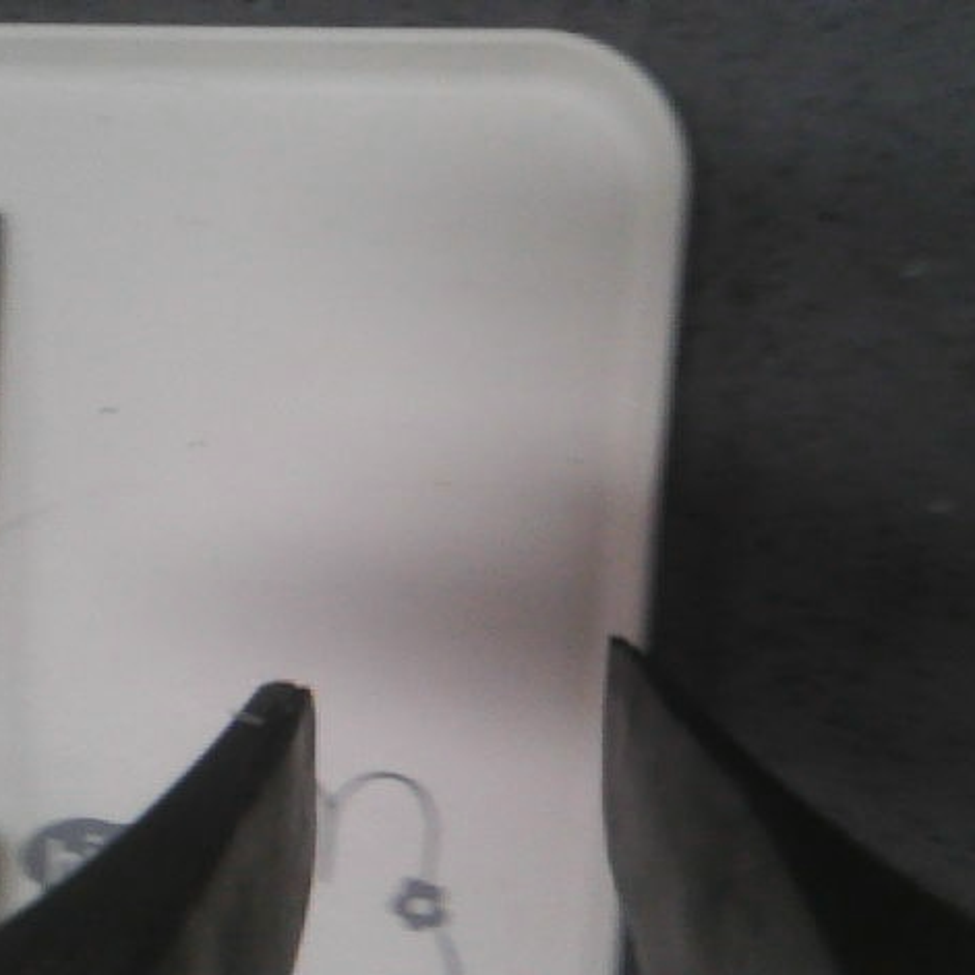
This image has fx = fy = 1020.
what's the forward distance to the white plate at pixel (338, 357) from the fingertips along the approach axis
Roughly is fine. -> 121 mm
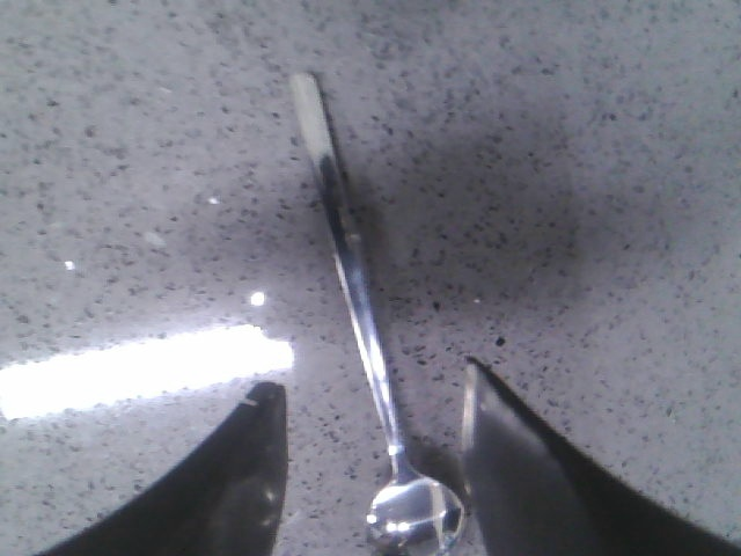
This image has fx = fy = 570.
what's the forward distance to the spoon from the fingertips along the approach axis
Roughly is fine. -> 66 mm
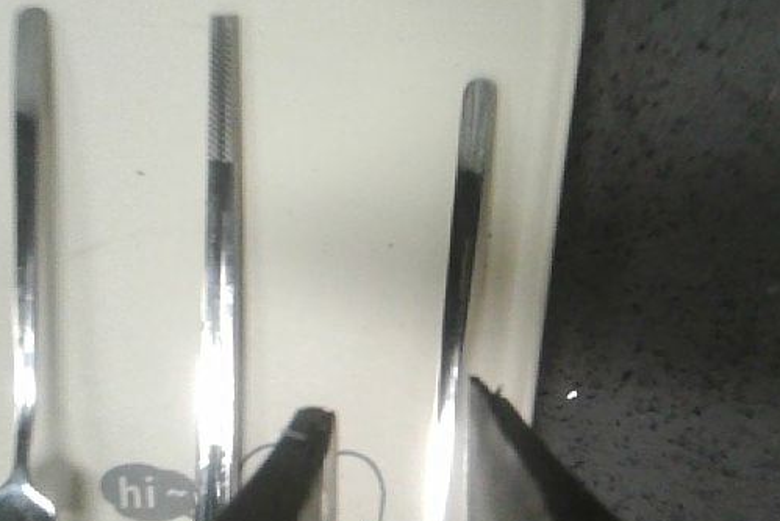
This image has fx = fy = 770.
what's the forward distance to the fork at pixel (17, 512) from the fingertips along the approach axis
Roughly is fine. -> 88 mm
